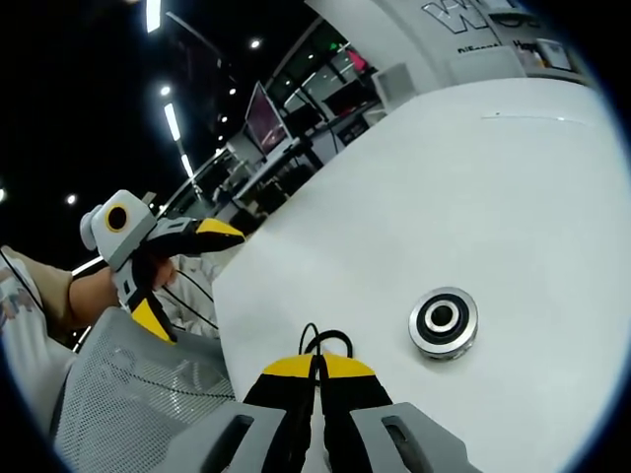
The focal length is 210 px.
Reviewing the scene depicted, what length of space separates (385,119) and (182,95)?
3.054 m

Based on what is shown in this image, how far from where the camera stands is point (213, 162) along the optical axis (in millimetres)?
4245

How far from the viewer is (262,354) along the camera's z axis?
189 mm

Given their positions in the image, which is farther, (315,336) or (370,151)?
(370,151)

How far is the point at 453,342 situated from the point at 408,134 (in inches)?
17.93

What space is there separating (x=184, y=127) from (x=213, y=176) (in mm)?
1172

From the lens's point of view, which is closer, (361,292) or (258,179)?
(361,292)

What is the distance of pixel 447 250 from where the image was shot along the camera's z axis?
0.144 metres

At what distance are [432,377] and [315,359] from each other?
0.229 feet

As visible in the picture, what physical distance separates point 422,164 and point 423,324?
0.830 feet

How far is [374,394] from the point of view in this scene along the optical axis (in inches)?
2.47

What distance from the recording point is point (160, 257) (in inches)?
7.68

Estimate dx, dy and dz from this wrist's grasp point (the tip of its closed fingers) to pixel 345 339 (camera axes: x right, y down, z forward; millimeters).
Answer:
(17, 5, 19)

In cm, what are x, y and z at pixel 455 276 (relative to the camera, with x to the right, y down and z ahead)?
(9.9, 1.9, 12.5)

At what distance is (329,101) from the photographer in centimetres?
265.0

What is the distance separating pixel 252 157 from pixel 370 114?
3712mm

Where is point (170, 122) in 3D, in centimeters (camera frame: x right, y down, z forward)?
(-203.1, -175.2, 192.1)

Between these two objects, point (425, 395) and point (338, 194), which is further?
point (338, 194)

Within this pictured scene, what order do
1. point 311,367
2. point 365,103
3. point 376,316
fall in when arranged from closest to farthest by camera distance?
point 311,367, point 376,316, point 365,103

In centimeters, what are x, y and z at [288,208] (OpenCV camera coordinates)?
(-7.1, -10.0, 49.4)

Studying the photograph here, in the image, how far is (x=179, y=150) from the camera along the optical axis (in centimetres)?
301.5

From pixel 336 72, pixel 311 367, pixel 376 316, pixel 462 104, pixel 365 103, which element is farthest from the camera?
pixel 336 72

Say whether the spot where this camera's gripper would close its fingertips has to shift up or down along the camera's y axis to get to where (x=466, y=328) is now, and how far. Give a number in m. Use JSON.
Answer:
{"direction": "up", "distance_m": 0.021}

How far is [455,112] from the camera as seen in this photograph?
13.10 inches

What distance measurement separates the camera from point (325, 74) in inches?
103.35

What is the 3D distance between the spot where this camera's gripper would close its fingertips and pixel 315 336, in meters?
0.045

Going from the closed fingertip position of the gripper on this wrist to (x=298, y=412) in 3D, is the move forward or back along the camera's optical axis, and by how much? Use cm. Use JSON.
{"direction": "back", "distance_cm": 7.3}
